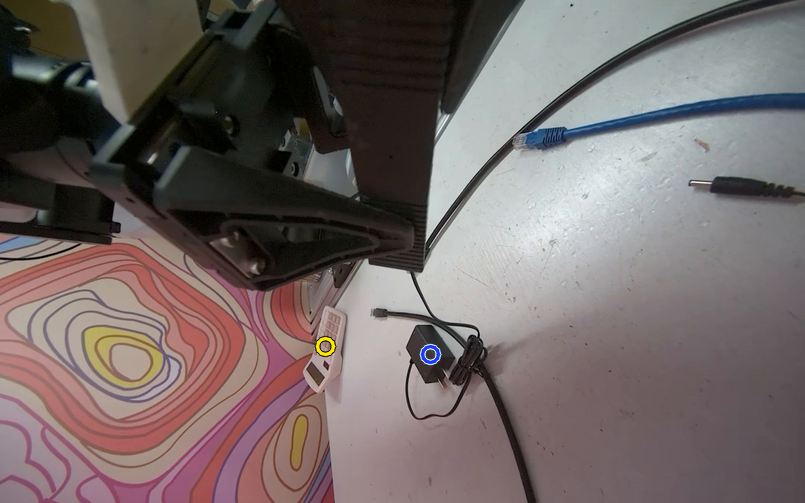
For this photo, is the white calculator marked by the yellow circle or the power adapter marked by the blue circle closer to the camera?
the power adapter

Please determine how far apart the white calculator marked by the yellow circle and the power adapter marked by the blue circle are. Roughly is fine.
14in

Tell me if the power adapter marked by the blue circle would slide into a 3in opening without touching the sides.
yes

